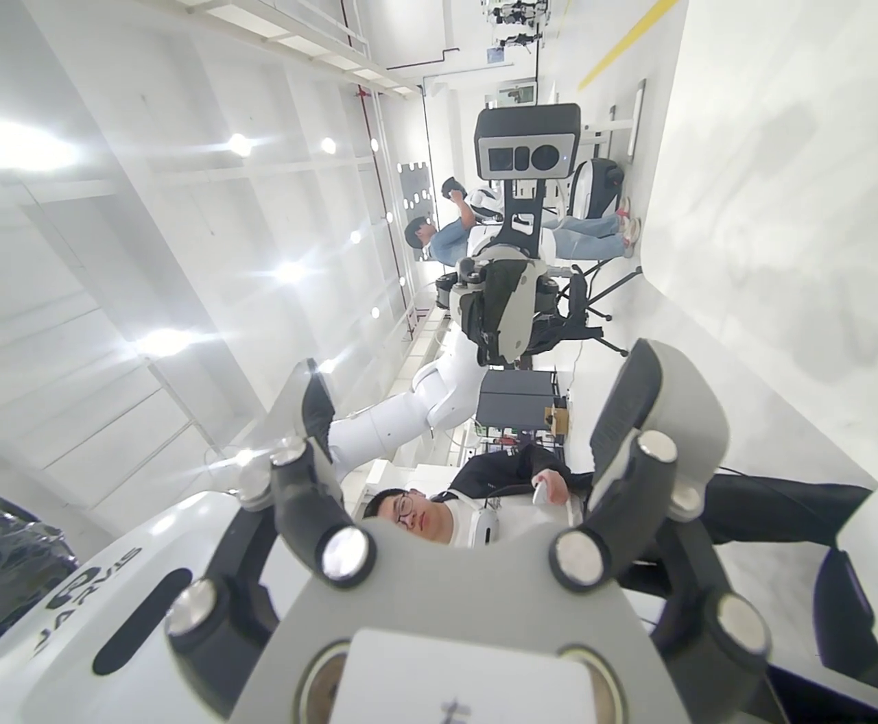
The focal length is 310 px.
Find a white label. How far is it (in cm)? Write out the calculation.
Pixel: (398, 677)
Endpoints: (343, 676), (589, 676)
Size in the image = 589 - 343 = 246 px
Actual size ≈ 3.5 cm
Distance = focal length * actual size / size in the image = 310 * 3.5 / 246 = 4.4 cm
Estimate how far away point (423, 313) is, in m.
7.088
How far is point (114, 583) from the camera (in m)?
0.262
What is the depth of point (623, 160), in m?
2.446
